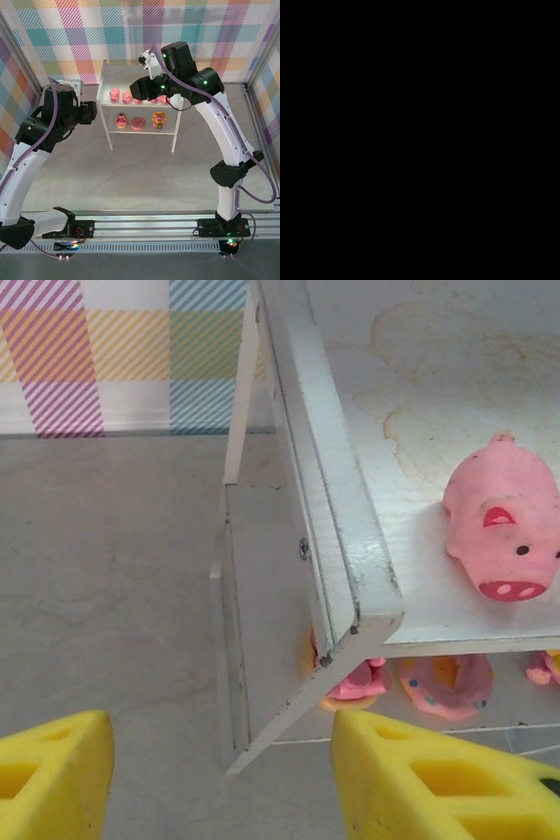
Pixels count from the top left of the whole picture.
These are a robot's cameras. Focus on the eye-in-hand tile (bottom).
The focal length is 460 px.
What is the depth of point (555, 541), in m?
0.12
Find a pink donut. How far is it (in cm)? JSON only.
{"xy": [447, 684], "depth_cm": 29.0}
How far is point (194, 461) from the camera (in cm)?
59.6
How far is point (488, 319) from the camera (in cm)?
21.5
